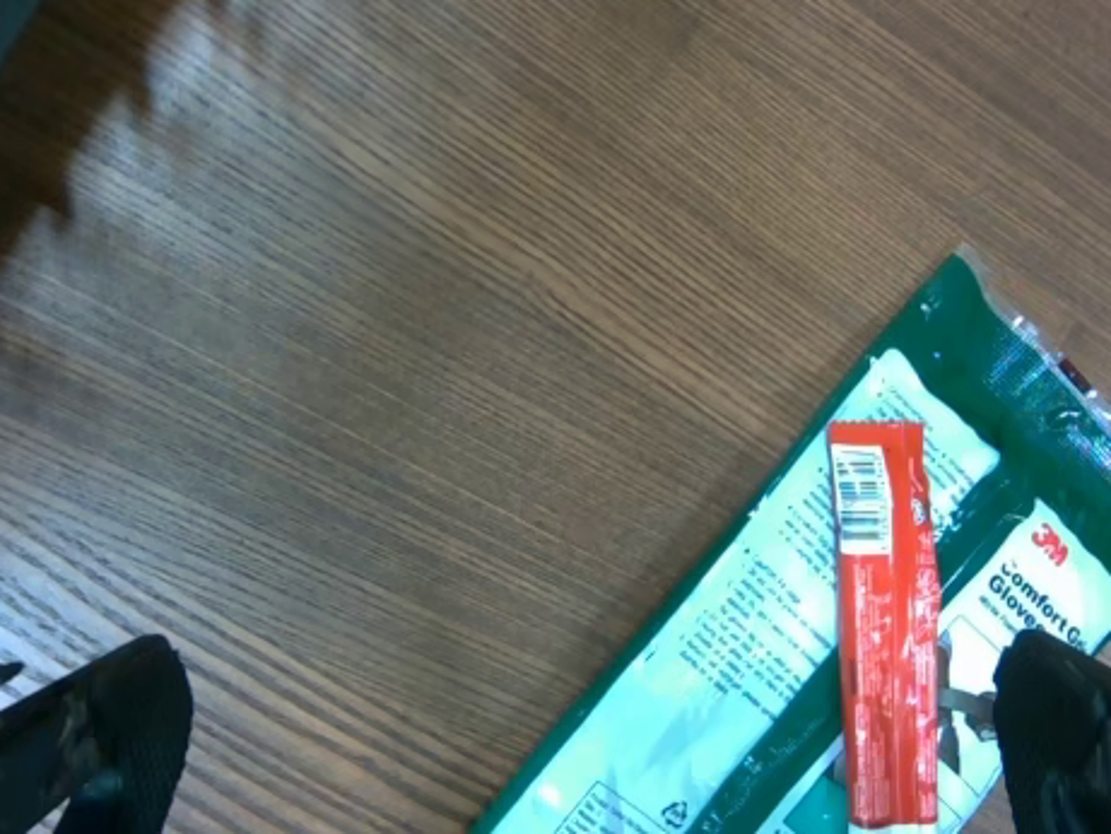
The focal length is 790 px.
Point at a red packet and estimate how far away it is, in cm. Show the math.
Location: (888, 565)
Edge pixels: (840, 628), (937, 623)
Size in pixels = √((937 − 840)² + (628 − 623)²) = 97 px
True size ≈ 2.8 cm
Depth = focal length × true size / size in pixels = 790 × 2.8 / 97 = 22.8 cm
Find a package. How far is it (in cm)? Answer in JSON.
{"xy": [695, 748], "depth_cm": 23.2}
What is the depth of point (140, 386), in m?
0.209
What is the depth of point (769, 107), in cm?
24.4
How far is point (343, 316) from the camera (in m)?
0.219
